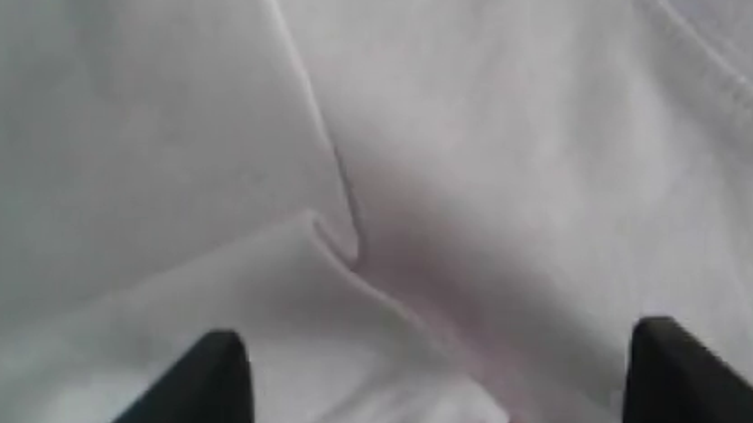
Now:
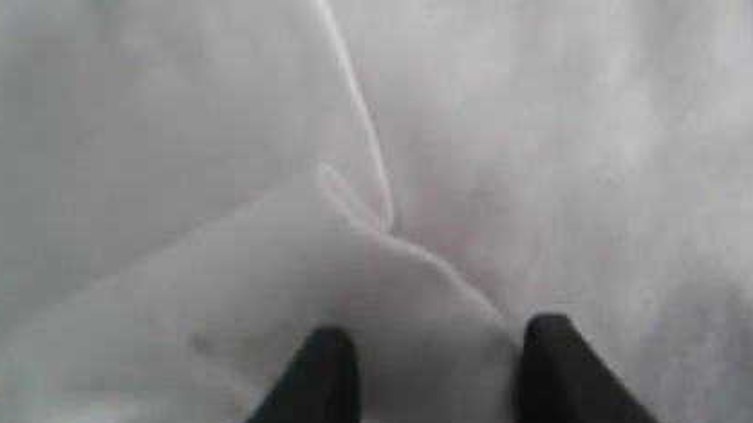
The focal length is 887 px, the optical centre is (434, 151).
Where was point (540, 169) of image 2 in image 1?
[480, 233]
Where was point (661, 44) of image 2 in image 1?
[588, 134]
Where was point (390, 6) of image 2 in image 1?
[357, 81]
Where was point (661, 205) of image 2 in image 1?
[581, 271]
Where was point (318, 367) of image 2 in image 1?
on the gripper
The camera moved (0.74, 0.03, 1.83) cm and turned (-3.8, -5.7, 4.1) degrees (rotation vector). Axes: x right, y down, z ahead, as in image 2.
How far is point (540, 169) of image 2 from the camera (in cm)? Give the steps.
Match in image 1: (480, 233)
Lens distortion: small
Corrected for the turn = (480, 233) rotated by (3.8, 5.7, -4.1) degrees = (573, 168)
Shift in x = 573 − 540 = 33 px
Pixels from centre = 573 − 434 = 139 px
Depth = (focal length × move right − pixels from centre × move ahead) ÷ shift = (887 × 0.74 − 139 × 1.83) ÷ 33 = (656.38 − 254.37) ÷ 33 = 402.01 ÷ 33 = 12.2 cm
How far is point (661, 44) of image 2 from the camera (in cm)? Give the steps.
Match in image 1: (588, 134)
Lens distortion: small
Corrected for the turn = (588, 134) rotated by (3.8, 5.7, -4.1) degrees = (678, 59)
Shift in x = 678 − 661 = 17 px
Pixels from centre = 678 − 434 = 244 px
Depth = (focal length × move right − pixels from centre × move ahead) ÷ shift = (887 × 0.74 − 244 × 1.83) ÷ 17 = (656.38 − 446.52) ÷ 17 = 209.86 ÷ 17 = 12.3 cm
